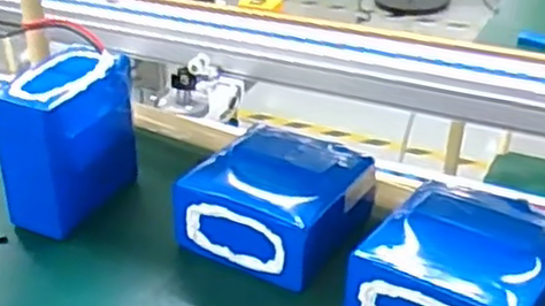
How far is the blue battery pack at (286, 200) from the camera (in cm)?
77.3
